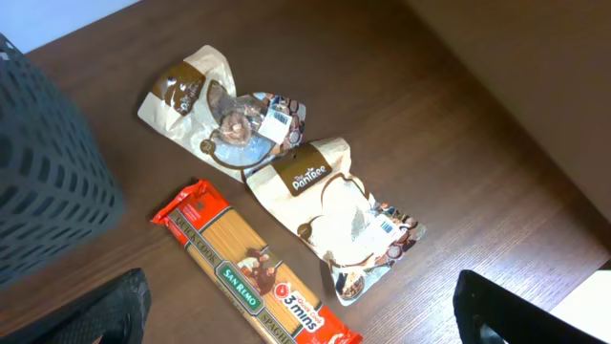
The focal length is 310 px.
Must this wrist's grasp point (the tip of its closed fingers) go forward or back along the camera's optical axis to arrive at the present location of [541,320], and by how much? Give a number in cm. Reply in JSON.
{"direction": "back", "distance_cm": 3.1}

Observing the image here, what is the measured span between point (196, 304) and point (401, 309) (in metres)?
0.284

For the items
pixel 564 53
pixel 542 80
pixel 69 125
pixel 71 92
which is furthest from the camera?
pixel 71 92

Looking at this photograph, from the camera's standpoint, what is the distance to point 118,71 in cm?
52.6

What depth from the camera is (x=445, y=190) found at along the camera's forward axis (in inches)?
18.98

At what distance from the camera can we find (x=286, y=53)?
548 millimetres

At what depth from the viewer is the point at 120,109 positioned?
1.655 feet

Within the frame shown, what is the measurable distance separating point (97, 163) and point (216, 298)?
0.236 metres

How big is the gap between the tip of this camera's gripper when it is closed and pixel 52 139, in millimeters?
330

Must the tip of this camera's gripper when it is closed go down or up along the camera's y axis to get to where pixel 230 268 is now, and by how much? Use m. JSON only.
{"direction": "down", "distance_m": 0.093}

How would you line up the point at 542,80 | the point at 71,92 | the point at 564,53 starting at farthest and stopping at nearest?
the point at 71,92 → the point at 542,80 → the point at 564,53

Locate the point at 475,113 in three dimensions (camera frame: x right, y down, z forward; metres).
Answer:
(0.295, -0.100, 0.525)

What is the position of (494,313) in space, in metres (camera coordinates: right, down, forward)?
(0.047, 0.035, 0.076)

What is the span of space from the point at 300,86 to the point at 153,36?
0.280m

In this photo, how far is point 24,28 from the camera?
503mm

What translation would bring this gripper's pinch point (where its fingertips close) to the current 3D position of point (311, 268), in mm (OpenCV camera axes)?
(13, 103, 346)

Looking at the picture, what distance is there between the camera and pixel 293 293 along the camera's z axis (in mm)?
405

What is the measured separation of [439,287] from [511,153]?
0.252 meters

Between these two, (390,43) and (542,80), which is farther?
(390,43)

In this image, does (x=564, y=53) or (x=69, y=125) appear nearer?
(x=69, y=125)

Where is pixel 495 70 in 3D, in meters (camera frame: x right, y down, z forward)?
(0.322, -0.169, 0.512)

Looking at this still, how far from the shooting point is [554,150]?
494 millimetres

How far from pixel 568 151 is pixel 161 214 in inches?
24.30

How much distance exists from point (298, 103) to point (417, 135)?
20.3 cm

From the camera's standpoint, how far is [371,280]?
16.55 inches

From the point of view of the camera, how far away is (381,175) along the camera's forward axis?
48.6cm

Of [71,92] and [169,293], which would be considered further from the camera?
[71,92]
